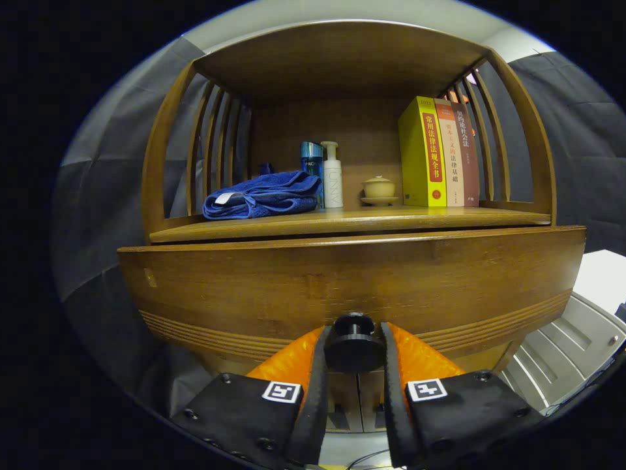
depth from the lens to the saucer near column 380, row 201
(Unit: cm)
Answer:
Roughly 46.7 cm.
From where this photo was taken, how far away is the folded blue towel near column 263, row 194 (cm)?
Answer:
Approximately 30.9 cm.
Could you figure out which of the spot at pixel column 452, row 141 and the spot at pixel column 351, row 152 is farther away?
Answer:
The spot at pixel column 351, row 152, it's more distant.
